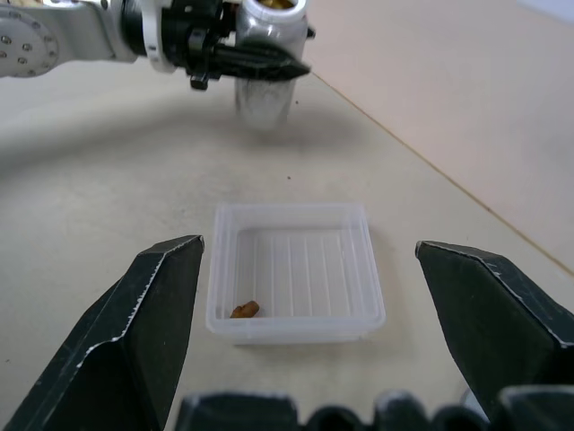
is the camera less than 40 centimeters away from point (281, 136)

Yes.

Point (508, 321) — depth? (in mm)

~66 millimeters.

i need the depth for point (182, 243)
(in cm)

~8.9 centimeters.

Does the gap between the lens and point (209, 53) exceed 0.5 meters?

No.

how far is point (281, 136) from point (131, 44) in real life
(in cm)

~14.3 centimeters.

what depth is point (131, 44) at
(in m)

~0.271 meters.

